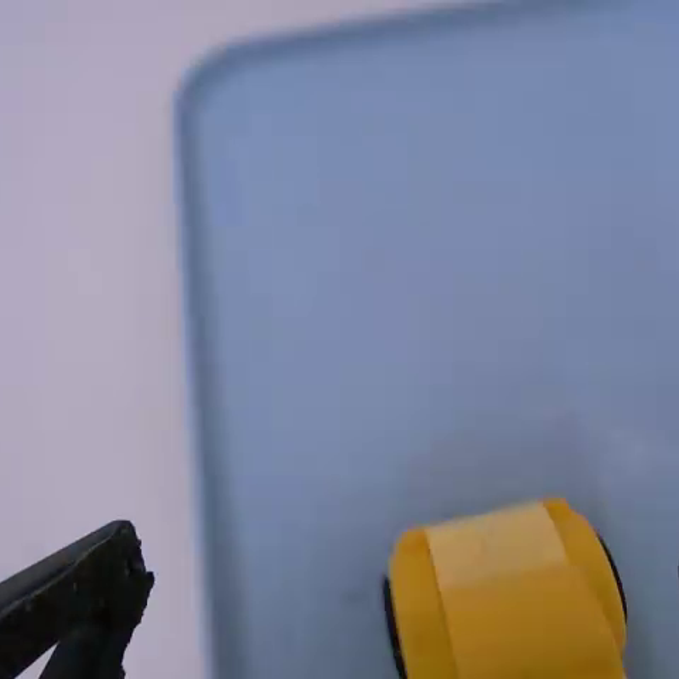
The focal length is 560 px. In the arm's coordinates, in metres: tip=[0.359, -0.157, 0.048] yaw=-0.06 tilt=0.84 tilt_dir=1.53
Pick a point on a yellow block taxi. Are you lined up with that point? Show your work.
Yellow block taxi: at (522, 601)
Spot straight below the gripper: (418, 556)
Gap right in the picture ~ 0.025 m
Gap up in the picture ~ -0.010 m
Picture right, in the arm's axes = (cos(yaw), sin(yaw)) = (cos(-0.06), sin(-0.06)) = (0.998, -0.060)
Picture up, in the arm's axes = (-sin(yaw), cos(yaw)) = (0.060, 0.998)
Move = gap right * picture right + gap up * picture up = 0.025 * (0.998, -0.060) + (-0.010) * (0.060, 0.998) = (0.024, -0.011) m
Goal = tip + move = (0.359, -0.157) + (0.024, -0.011) = (0.383, -0.168) m
Length of the move = sqrt(0.024**2 + (-0.011)**2) = 0.026 m
Lined up (within 0.02 m)? 0.026 >= 0.02, so no
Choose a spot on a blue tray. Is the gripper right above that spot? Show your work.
Blue tray: at (365, 269)
Spot straight below the gripper: (418, 556)
Gap right in the picture ~ -0.019 m
Gap up in the picture ~ 0.100 m
Picture right, in the arm's axes = (cos(yaw), sin(yaw)) = (cos(-0.06), sin(-0.06)) = (0.998, -0.060)
Picture up, in the arm's axes = (-sin(yaw), cos(yaw)) = (0.060, 0.998)
Move = gap right * picture right + gap up * picture up = -0.019 * (0.998, -0.060) + 0.100 * (0.060, 0.998) = (-0.013, 0.101) m
Goal = tip + move = (0.359, -0.157) + (-0.013, 0.101) = (0.346, -0.056) m
Length of the move = sqrt((-0.013)**2 + 0.101**2) = 0.102 m
Lined up (within 0.02 m)? 0.102 >= 0.02, so no
